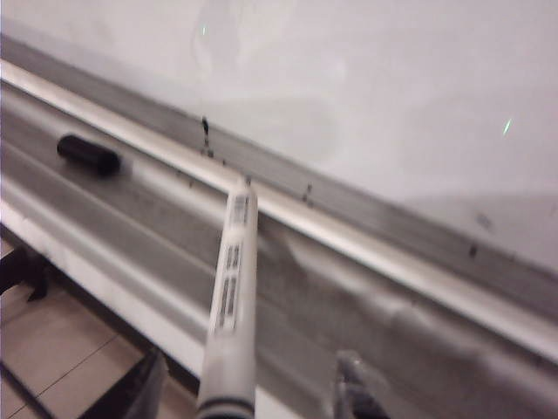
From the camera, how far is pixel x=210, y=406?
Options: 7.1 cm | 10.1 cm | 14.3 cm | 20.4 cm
10.1 cm
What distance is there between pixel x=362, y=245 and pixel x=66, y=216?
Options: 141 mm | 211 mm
141 mm
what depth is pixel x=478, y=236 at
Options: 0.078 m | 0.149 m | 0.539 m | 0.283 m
0.149 m
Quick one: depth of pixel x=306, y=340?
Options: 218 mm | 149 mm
149 mm
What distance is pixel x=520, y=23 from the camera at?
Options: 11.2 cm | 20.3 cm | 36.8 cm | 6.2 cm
11.2 cm
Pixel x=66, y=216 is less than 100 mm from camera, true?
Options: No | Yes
No
